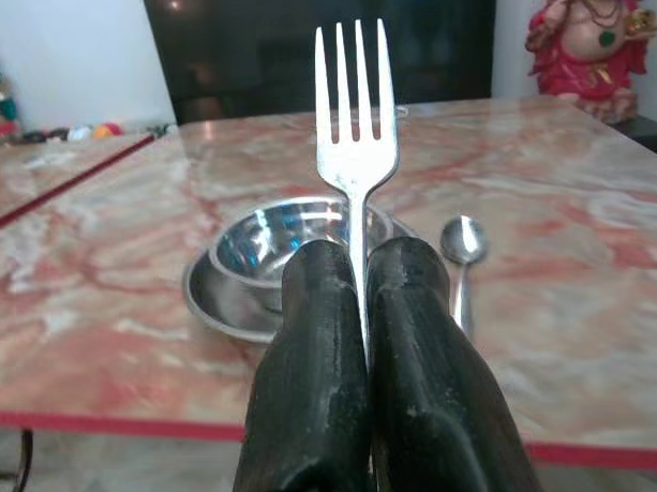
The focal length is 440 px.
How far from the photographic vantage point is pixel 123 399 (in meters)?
0.282

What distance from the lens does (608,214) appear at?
0.426 metres

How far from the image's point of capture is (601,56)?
3.847 ft

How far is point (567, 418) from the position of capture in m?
0.234

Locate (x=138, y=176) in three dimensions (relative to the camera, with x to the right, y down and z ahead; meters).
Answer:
(-0.317, -0.116, 0.724)

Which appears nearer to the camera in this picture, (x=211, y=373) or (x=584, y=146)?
(x=211, y=373)

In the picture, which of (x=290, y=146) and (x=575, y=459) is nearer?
(x=575, y=459)

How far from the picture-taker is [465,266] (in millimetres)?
371

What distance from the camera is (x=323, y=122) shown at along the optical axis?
0.128m

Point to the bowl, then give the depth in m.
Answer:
[283, 241], 0.392 m

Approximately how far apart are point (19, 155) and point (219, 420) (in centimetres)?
110.8

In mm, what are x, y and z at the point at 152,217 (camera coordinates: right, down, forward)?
(-224, -37, 553)

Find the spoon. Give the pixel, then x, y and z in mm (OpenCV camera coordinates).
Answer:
[463,248], at (115, 2, 372)

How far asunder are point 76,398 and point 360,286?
273 mm

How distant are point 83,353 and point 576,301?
1.216ft

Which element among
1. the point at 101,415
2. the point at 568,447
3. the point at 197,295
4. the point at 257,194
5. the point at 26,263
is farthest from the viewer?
the point at 257,194

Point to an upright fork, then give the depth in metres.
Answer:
[357, 161], 0.118 metres

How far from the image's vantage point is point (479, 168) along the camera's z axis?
0.574 m

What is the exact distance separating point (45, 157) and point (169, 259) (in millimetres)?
788

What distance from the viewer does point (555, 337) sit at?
0.289 meters
